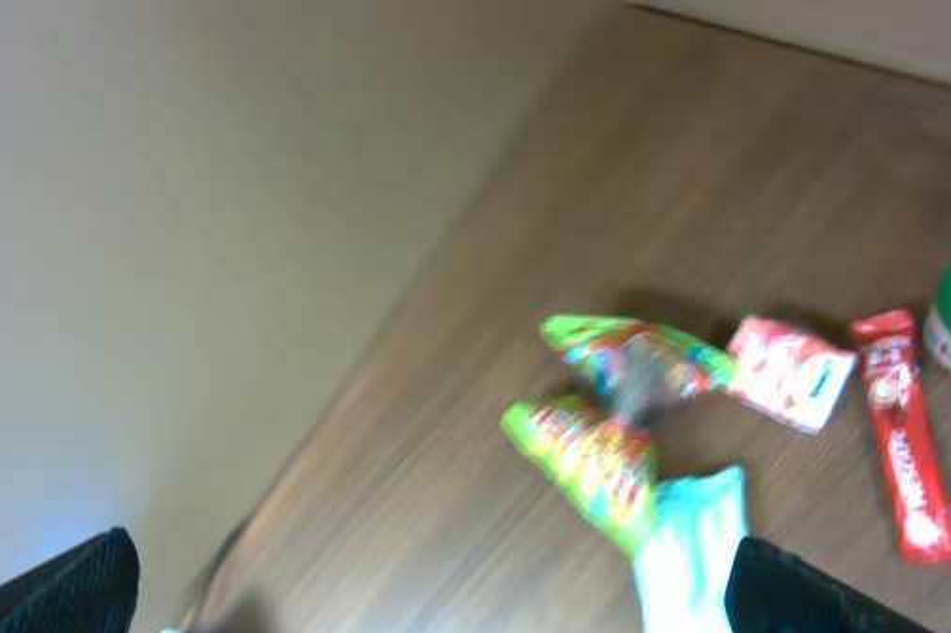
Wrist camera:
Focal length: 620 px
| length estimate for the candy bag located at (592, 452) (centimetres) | 11.6 |
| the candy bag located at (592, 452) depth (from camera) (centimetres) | 45.0 |
